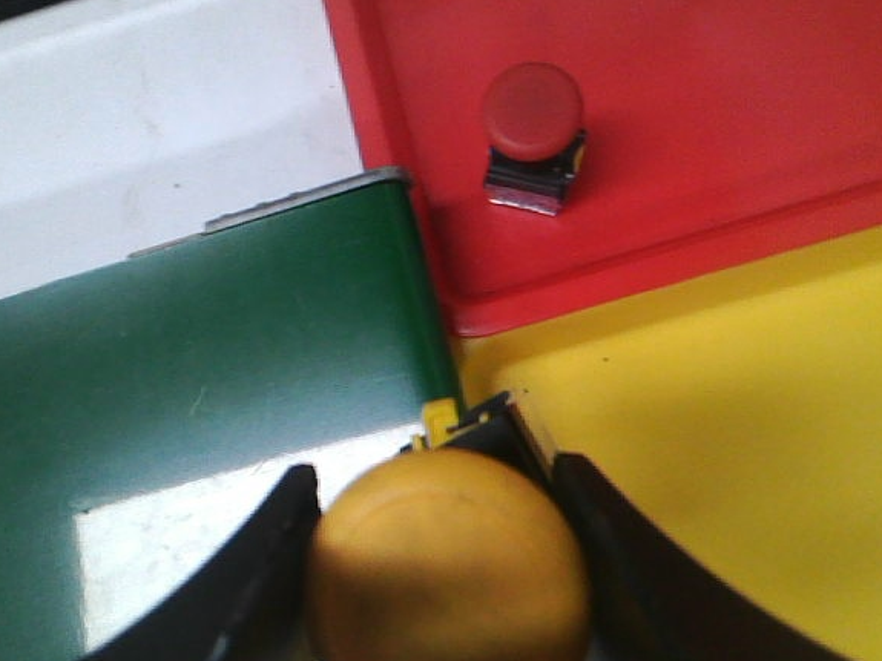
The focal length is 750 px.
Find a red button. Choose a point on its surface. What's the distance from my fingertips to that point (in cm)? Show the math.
Where the fingertips would meet: at (448, 521), depth ~ 11.7 cm
Red button: at (534, 105), depth ~ 27.9 cm
Forward = object depth - fingertip depth = 27.9 - 11.7 = 16.2 cm
Right of the fingertips ~ 3.6 cm
Down from the fingertips ~ -10.9 cm
Straight-line distance = sqrt(forward**2 + right**2 + down**2) = sqrt(16.2**2 + 3.6**2 + (-10.9)**2) = 19.9 cm
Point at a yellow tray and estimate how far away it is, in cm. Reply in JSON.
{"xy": [749, 399], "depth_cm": 32.6}
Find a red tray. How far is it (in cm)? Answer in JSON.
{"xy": [756, 92], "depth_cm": 35.0}
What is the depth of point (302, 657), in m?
0.093
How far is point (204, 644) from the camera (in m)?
0.069
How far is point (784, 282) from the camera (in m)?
0.332
